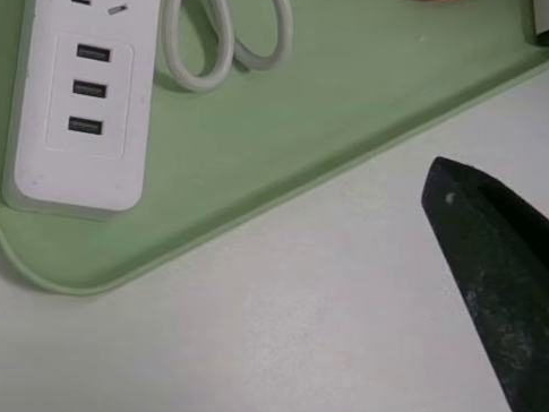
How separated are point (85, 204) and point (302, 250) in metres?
0.11

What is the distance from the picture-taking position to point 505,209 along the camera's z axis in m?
0.12

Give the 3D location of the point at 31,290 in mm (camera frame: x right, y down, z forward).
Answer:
(-94, 33, 273)

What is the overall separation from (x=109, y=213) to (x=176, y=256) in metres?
0.04

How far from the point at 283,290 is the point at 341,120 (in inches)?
3.21

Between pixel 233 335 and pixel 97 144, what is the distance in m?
0.10

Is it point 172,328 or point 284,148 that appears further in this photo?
point 284,148

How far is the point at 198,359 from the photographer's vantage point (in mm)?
302

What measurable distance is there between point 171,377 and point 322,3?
0.595 ft

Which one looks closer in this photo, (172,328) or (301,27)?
(172,328)

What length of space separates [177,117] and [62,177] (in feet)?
0.23

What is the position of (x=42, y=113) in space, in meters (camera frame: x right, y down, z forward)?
(-0.082, -0.033, 0.250)

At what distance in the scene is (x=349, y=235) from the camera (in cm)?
34.3

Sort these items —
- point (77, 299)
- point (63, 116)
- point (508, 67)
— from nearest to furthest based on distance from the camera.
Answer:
1. point (63, 116)
2. point (77, 299)
3. point (508, 67)

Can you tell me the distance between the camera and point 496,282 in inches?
4.38

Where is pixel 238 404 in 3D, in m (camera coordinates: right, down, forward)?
(-0.016, 0.082, 0.308)

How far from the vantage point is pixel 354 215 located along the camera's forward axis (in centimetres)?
34.6

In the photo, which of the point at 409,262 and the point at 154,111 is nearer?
the point at 154,111

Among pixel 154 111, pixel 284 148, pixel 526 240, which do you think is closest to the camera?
pixel 526 240

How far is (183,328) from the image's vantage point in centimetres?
30.1

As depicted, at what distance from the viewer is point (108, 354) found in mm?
284

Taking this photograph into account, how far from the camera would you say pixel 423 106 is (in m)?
0.37

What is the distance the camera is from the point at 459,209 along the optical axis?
12.2 cm
